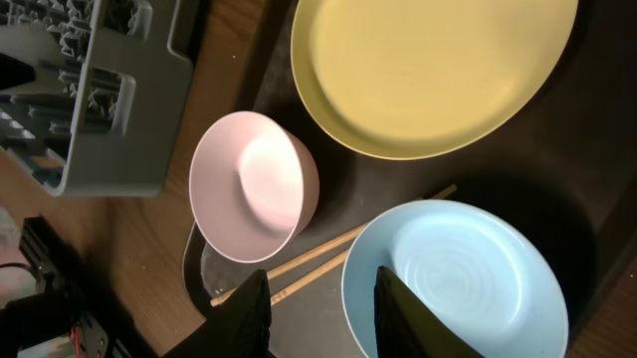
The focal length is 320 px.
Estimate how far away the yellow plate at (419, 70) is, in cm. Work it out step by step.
Actual size ≈ 17.1 cm
Edge pixels: (295, 79), (544, 79)
Size in pixels = 544 - 295 = 249 px
Depth = focal length · actual size / size in pixels = 320 · 17.1 / 249 = 22.0 cm
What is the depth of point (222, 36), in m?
0.330
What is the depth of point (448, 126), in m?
0.219
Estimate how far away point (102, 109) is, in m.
0.306
